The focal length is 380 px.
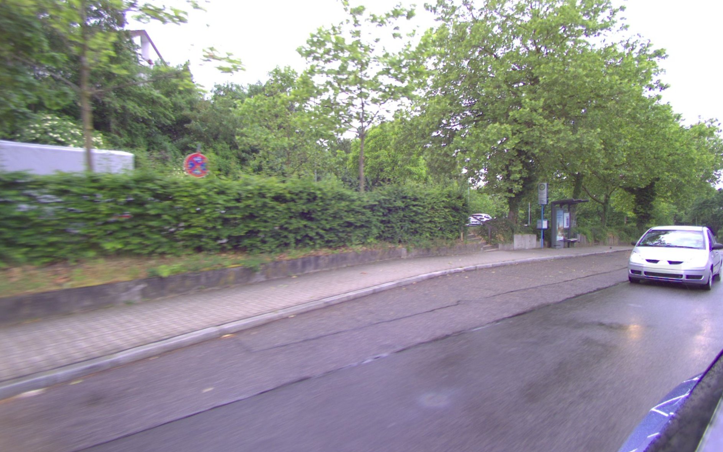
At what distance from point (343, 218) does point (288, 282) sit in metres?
3.29

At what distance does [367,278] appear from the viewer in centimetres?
880

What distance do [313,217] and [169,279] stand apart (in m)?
4.30

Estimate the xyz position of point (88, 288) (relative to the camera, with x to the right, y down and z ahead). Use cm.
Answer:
(-402, 88, 559)

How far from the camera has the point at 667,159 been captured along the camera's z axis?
25889 mm

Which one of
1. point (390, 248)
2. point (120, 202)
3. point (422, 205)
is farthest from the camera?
point (422, 205)

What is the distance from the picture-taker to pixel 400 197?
13.2m

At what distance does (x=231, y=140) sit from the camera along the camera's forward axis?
117 feet

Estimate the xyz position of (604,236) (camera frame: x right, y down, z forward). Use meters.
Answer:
(19.60, 0.79, 30.99)

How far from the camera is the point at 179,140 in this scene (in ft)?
113

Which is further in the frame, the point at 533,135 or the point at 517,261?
the point at 533,135

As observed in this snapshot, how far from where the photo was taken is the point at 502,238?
18374 millimetres

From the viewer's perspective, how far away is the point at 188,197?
7.50 m

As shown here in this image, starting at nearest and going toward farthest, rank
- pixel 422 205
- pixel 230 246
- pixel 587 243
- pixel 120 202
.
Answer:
pixel 120 202, pixel 230 246, pixel 422 205, pixel 587 243

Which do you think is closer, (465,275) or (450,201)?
(465,275)

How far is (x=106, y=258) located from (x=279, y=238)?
11.8 feet

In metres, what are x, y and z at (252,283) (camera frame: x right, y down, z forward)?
(-2.23, 1.13, 7.83)

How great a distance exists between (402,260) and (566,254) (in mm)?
9989

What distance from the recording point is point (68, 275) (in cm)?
583

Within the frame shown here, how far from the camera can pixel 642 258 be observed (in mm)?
10022

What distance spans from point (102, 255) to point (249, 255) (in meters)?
2.72

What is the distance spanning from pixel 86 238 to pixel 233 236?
8.96ft

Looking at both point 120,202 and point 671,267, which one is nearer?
point 120,202
